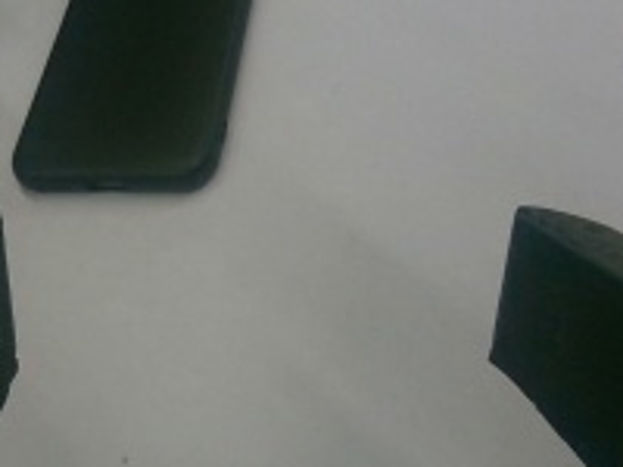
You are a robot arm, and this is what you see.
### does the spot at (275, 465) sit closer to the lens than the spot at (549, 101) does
Yes

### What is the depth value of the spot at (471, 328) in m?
0.189

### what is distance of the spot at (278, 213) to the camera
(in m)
0.216

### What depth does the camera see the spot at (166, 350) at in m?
0.197

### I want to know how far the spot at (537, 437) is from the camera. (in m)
0.173

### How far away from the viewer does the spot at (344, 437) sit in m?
0.178

